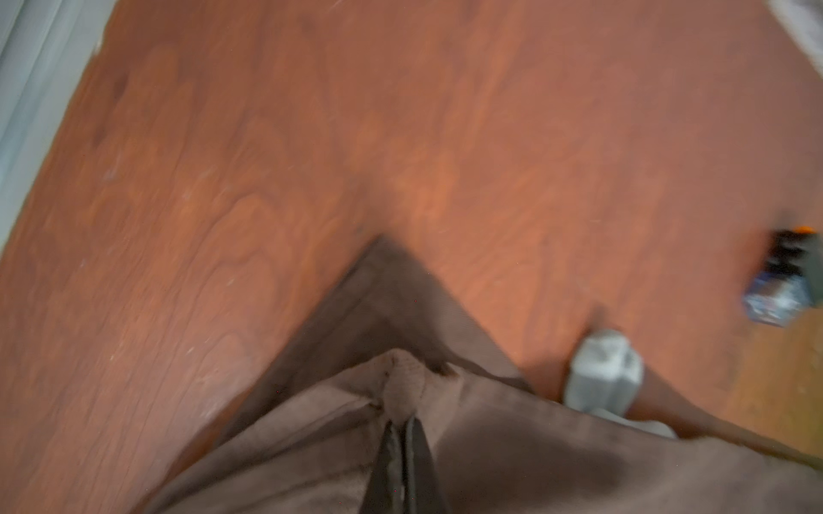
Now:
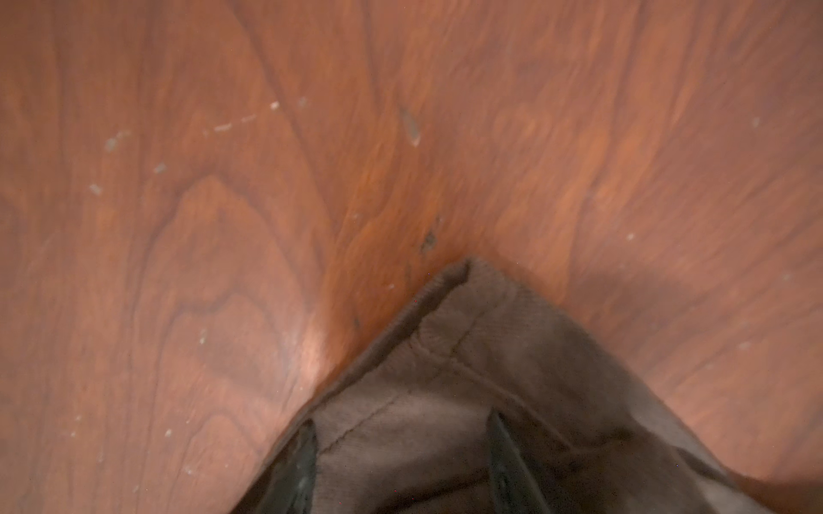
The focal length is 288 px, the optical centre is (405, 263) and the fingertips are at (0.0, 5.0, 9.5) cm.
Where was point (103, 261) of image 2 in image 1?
[178, 234]
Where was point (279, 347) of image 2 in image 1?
[276, 287]
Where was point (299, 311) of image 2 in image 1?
[291, 265]
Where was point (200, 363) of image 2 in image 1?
[225, 297]
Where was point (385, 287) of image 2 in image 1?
[338, 252]
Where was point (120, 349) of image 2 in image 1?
[173, 288]
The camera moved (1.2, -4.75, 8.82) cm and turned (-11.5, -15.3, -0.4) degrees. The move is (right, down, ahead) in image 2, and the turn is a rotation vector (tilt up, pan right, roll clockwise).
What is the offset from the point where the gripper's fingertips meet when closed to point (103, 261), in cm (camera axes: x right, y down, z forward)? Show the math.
In image 1: (178, 234)
Lens distortion: small
With the camera's turn undone = (178, 234) rotated by (11.5, 15.3, 0.4) degrees = (278, 181)
Disparity in x = 278 - 103 = 175 px
Pixels from centre = 278 - 405 = -127 px
Depth = (focal length * move right - pixels from centre * move ahead) / disparity = (288 * 1.2 - (-127) * 8.82) / 175 = (345.6 - (-1120.14)) / 175 = 1465.74 / 175 = 8.4 cm
Right of the camera = (x - centre x) * depth / focal length = (103 - 405) * 8.4 / 288 = -8.8 cm
Down from the camera = (y - centre y) * depth / focal length = (261 - 263) * 8.4 / 288 = -0.1 cm
From the fingertips = (right, down, depth) - fingertips = (-8.8, -0.1, 8.4) - (0.0, 5.0, 9.5) = (-8.8, -5.1, -1.1) cm
If I closed now, would that point be between the fingertips? no
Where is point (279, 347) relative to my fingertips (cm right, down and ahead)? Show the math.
In image 1: (276, 287)
Lens distortion: small
With the camera's turn undone = (276, 287) rotated by (11.5, 15.3, 0.4) degrees = (360, 228)
Disparity in y = 228 - 347 = -119 px
Pixels from centre = 228 - 263 = -35 px
Depth = (focal length * move down - pixels from centre * move ahead) / disparity = (288 * (-4.75) - (-35) * 8.82) / (-119) = (-1368 - (-308.7)) / (-119) = -1059.3 / (-119) = 8.9 cm
Right of the camera ≈ -3.9 cm
Down from the camera ≈ 2.4 cm
From the fingertips = (right, down, depth) - fingertips = (-3.9, 2.4, 8.9) - (0.0, 5.0, 9.5) = (-3.9, -2.6, -0.6) cm
If I closed now, would that point be between the fingertips? no
